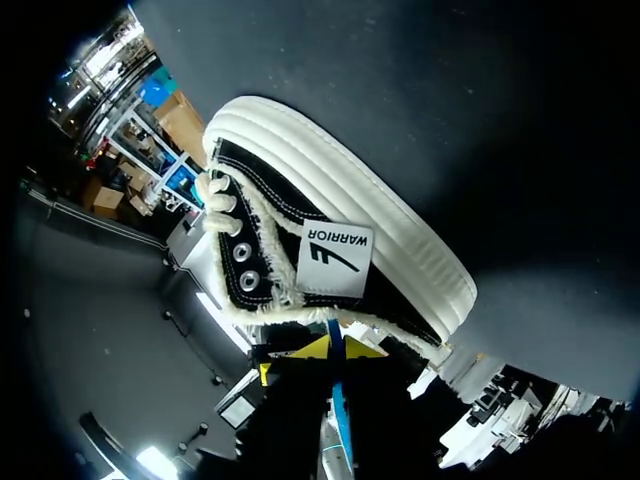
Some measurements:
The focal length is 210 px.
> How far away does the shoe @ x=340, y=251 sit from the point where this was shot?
~10.1 cm
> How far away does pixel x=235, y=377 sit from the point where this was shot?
~247.9 cm
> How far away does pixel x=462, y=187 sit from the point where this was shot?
~6.5 cm
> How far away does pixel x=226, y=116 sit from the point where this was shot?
~11.0 cm
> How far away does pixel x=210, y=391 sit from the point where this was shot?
~215.6 cm
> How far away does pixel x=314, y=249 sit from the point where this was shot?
~10.2 cm
